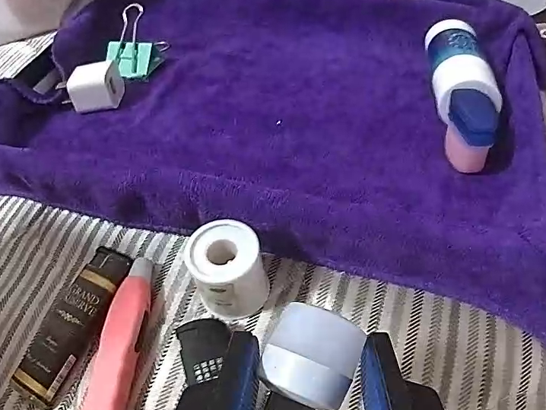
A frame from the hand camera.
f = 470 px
How far apart, point to point, are the pale round jar at pixel (x=312, y=351) and the pink-blue case at pixel (x=470, y=135)?
Answer: 14.2 cm
Jaw opening for the pale round jar?
Answer: 2.3 cm
Camera distance of the pale round jar?
Answer: 10.9 cm
